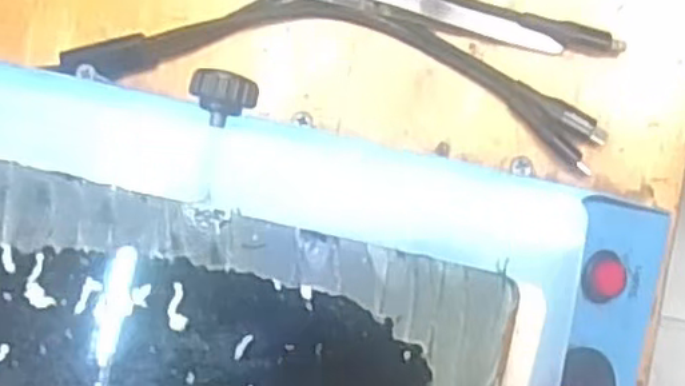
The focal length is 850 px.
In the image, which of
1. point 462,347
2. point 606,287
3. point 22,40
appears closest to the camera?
point 462,347

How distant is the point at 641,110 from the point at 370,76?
0.360ft

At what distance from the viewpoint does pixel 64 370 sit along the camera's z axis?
8.74 inches

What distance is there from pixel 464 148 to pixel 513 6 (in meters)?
0.060

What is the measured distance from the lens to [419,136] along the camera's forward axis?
1.135 feet

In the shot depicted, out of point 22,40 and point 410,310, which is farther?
point 22,40

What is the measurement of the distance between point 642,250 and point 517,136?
0.073m

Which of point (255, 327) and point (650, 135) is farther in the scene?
point (650, 135)

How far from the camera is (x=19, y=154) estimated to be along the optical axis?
223mm

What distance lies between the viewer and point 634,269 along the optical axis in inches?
11.36

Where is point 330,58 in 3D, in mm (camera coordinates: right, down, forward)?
(-5, -56, 352)

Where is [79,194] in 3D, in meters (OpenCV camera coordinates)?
(-0.067, 0.000, 0.222)

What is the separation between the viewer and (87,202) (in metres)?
0.222

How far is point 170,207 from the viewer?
0.715 ft

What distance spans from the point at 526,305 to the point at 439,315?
2.2 cm

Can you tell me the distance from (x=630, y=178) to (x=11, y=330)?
23.2 cm

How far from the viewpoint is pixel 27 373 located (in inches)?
8.80

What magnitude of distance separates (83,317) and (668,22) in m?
0.245

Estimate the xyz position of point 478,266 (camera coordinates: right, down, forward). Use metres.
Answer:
(0.033, 0.018, 0.208)

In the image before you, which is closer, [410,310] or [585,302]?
[410,310]

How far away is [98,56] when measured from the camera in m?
0.343

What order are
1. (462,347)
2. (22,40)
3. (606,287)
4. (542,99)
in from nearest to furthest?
(462,347)
(606,287)
(542,99)
(22,40)

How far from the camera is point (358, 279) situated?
8.33 inches
